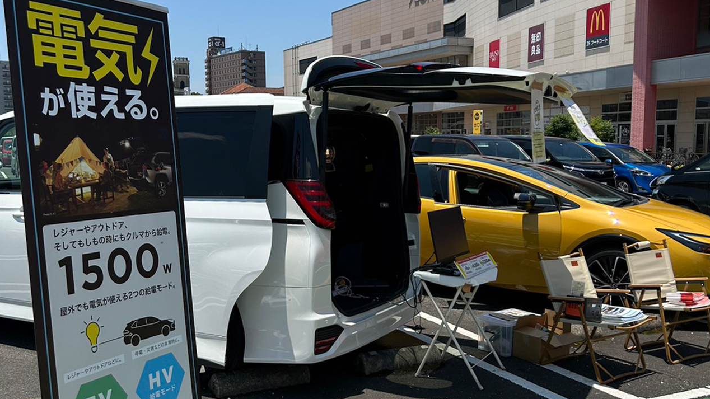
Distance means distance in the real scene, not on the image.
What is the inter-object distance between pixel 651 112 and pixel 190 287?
97.0 feet

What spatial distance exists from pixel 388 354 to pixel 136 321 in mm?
2469

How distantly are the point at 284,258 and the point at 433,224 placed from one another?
3.91ft

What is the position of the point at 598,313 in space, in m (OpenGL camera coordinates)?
(1.82, -0.85, -4.49)

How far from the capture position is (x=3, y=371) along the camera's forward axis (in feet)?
14.6

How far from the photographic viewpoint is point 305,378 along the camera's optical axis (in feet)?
13.6

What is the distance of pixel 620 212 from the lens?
5.73m

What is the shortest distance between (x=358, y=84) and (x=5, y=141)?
10.1ft

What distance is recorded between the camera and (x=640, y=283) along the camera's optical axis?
204 inches

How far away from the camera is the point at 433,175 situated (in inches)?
266

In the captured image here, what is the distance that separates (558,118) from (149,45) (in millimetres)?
28198

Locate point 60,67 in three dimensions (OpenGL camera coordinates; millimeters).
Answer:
(-1037, 464, -2115)

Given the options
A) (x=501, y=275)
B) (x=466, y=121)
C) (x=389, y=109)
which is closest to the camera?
(x=389, y=109)

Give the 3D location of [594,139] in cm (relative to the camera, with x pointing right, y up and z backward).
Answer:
(159, 40, -398)

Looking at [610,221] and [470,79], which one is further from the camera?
[610,221]

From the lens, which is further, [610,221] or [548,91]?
[610,221]

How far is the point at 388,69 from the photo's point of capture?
3.55 meters

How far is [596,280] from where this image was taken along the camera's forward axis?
18.8 ft

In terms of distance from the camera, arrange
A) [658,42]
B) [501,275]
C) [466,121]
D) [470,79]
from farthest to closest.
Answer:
[466,121]
[658,42]
[501,275]
[470,79]

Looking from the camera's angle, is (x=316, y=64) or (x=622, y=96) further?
(x=622, y=96)

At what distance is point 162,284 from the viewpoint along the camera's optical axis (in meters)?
2.49

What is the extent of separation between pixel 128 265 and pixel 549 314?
3869 millimetres

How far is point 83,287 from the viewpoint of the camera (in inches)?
87.0
